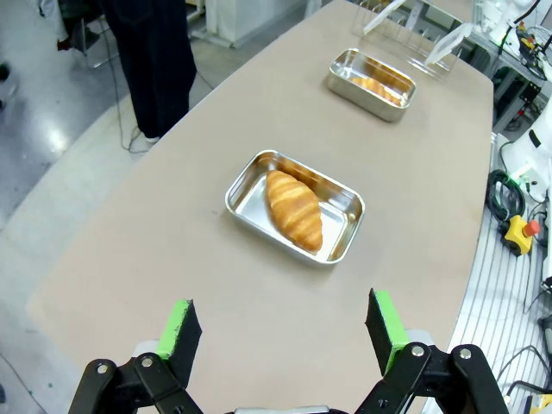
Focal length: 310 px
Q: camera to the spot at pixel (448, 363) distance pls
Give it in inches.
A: 3.4
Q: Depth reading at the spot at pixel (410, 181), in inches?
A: 21.8
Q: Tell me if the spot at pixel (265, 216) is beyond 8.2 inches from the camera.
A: yes
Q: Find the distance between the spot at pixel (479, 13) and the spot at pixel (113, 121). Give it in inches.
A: 93.7
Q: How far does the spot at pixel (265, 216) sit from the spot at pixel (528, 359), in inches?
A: 29.0
